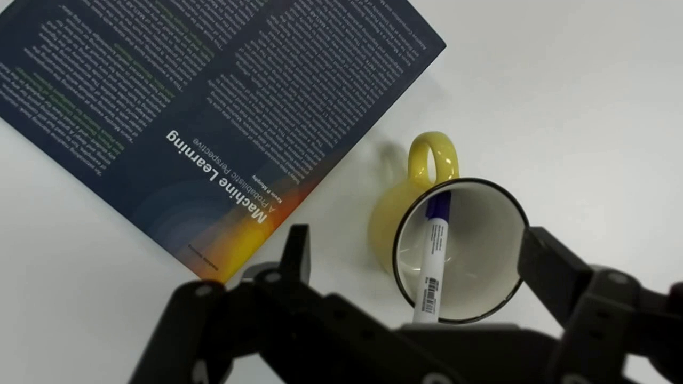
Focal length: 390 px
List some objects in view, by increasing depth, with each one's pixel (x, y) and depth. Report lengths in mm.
white marker pen: [429, 289]; 245 mm
dark blue book: [205, 124]; 254 mm
yellow mug: [486, 226]; 290 mm

